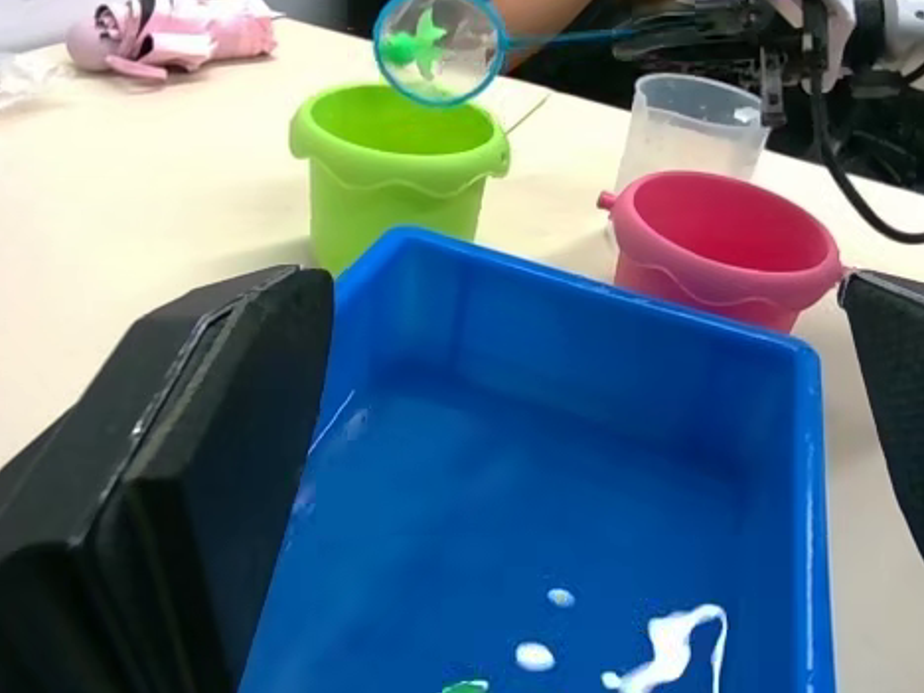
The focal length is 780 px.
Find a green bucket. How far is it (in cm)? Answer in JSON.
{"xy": [395, 160], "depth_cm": 37.4}
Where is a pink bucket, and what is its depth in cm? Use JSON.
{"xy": [763, 241], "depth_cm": 41.6}
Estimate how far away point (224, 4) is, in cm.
70.0
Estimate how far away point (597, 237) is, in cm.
52.4
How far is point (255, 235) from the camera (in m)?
0.462
